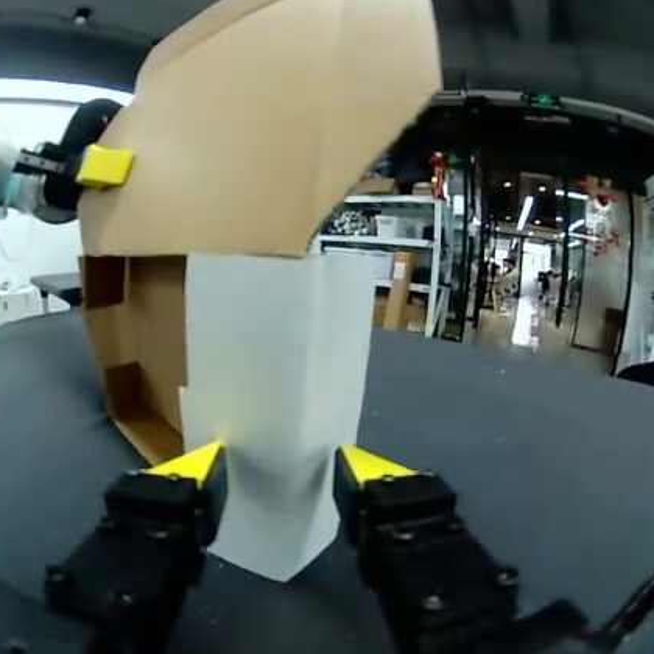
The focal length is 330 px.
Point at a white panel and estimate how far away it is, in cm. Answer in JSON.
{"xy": [281, 357], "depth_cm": 9.0}
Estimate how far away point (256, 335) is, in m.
0.092
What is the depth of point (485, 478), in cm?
17.8
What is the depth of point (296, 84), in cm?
9.4
